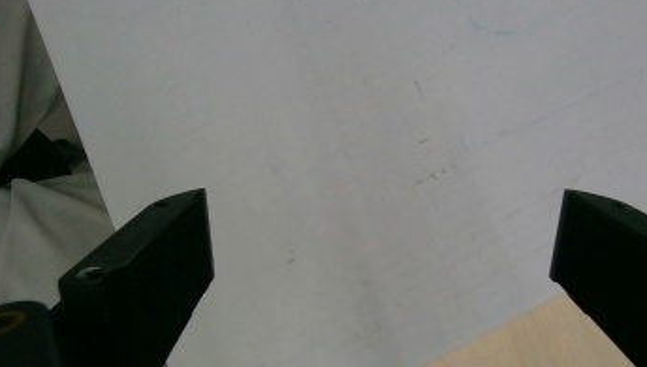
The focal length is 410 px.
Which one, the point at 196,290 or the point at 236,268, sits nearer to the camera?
the point at 196,290

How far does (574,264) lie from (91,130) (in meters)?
0.302

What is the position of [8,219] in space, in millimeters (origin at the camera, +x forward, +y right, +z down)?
(400, -299, 34)

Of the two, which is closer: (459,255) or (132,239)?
(132,239)

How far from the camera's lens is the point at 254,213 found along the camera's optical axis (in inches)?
11.31

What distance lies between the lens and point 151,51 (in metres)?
0.302

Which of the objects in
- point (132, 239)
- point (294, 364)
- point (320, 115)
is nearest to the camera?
point (132, 239)

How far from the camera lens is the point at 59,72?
296 millimetres

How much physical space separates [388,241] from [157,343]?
226mm

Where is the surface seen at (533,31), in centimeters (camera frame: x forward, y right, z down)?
(32.1, 16.9, -12.3)

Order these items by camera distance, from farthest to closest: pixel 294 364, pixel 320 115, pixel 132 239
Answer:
pixel 320 115, pixel 294 364, pixel 132 239

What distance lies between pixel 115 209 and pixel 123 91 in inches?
3.32

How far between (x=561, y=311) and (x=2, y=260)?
477 millimetres

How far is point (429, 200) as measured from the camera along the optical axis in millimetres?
295

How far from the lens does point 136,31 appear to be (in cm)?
30.4

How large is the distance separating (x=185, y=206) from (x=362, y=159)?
0.219 m

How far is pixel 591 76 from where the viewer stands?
0.317 m

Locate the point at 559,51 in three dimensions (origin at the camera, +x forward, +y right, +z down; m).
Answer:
(0.319, 0.190, -0.106)

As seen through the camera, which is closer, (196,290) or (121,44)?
(196,290)

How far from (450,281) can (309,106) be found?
162 mm

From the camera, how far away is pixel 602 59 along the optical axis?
320 mm

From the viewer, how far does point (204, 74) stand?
301 millimetres

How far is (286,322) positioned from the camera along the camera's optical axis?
0.907 feet
